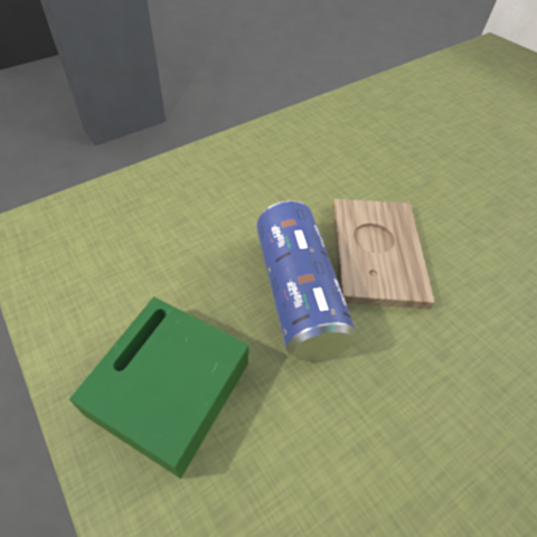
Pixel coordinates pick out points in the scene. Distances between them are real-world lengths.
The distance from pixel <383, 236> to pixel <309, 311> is 0.152m.
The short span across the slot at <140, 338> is 0.010m.
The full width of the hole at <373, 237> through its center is 0.038m.
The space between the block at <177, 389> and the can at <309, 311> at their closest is 0.028m.
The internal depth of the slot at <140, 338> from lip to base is 0.018m.
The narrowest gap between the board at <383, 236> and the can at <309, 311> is 0.012m.
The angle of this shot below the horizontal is 52°.
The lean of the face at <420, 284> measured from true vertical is 90°.
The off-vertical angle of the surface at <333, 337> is 1°.
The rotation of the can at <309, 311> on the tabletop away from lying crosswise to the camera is 79°.
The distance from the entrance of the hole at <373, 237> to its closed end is 0.005m.
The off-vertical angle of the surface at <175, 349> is 90°.
